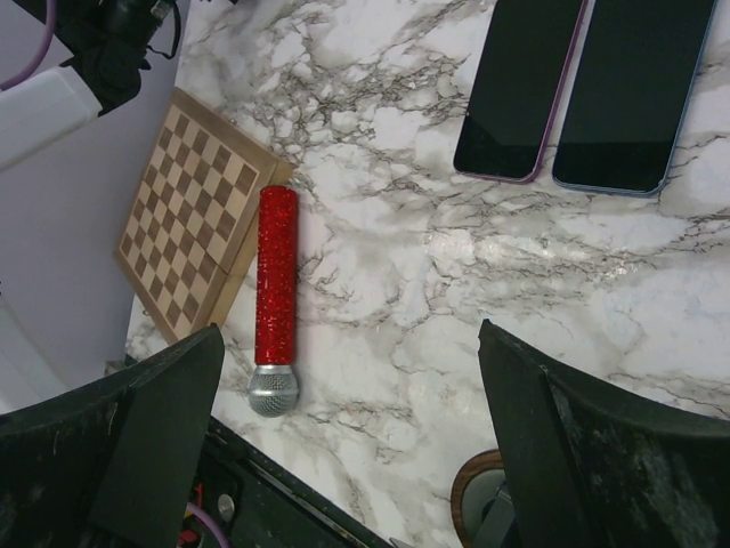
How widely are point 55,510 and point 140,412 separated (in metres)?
0.026

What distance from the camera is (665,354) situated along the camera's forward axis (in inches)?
10.74

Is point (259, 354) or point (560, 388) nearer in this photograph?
point (560, 388)

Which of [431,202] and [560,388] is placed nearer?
[560,388]

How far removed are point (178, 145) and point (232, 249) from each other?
8.20 inches

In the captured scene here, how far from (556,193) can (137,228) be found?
1.949ft

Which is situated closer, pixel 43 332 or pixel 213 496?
pixel 213 496

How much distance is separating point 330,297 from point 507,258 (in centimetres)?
18.3

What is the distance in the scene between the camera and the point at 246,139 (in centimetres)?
52.1

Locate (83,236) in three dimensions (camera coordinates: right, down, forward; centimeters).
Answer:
(-43.5, -6.1, 67.8)

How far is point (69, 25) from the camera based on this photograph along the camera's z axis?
449 millimetres

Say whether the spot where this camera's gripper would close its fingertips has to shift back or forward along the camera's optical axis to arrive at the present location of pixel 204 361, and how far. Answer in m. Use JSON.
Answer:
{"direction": "back", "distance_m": 0.018}

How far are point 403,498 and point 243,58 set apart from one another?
21.67 inches

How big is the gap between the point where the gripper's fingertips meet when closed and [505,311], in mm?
219

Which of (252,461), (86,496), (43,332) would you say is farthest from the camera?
(43,332)

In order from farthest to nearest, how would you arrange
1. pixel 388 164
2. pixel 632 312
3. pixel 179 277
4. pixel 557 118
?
pixel 179 277 → pixel 388 164 → pixel 557 118 → pixel 632 312

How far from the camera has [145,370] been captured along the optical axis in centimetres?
10.3

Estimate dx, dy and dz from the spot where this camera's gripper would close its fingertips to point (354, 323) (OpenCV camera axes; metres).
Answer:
(-0.007, 0.025, 0.278)

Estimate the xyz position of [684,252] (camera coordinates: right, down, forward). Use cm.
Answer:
(19.4, -1.4, 27.1)

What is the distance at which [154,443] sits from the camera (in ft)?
0.327

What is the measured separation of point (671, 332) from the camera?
0.893 feet

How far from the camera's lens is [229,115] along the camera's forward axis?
58.9cm

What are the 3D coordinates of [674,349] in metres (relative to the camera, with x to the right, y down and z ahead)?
(0.187, 0.045, 0.270)

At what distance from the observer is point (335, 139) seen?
465 millimetres

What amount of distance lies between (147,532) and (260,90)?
1.789ft

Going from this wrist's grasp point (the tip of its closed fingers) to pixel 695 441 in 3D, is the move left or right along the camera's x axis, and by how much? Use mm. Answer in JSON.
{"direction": "right", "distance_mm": 44}

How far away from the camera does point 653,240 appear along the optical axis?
0.283 m
